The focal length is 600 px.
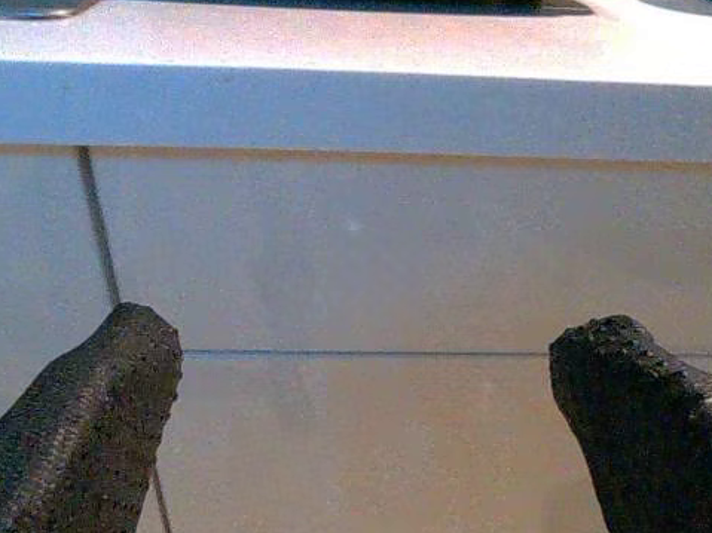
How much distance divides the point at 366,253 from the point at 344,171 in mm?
48

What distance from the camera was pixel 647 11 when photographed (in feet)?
1.301

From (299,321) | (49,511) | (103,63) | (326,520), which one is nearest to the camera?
(49,511)

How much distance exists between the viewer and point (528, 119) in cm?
26.0

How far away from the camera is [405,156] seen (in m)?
0.269

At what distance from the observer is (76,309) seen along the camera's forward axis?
0.311 metres

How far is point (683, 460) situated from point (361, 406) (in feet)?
1.008

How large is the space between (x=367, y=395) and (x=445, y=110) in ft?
0.605

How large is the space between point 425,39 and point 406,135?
6.6cm

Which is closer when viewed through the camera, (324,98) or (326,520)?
(324,98)

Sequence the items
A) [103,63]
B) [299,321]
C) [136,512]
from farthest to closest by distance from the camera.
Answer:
[299,321], [103,63], [136,512]

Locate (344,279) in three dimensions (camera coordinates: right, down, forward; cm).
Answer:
(-0.7, 0.7, 31.2)

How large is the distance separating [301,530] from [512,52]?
0.359 meters

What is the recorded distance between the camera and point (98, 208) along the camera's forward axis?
0.277m

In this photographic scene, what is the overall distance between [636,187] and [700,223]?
4.4 cm

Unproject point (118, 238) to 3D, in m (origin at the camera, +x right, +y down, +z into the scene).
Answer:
(-0.116, -0.014, 0.286)

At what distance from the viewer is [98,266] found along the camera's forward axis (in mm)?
296

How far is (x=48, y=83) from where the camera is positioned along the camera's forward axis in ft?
0.772

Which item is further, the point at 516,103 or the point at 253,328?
the point at 253,328

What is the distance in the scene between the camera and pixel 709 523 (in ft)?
0.225

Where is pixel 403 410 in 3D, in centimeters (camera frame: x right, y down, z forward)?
(2.9, 9.1, 37.5)

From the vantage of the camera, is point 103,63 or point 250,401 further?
point 250,401

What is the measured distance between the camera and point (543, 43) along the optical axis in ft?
0.998
